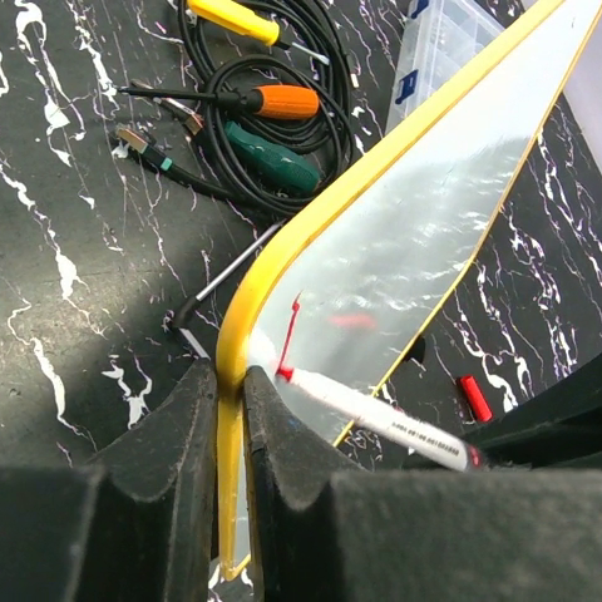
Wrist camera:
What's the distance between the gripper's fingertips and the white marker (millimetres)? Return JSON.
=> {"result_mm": 50}
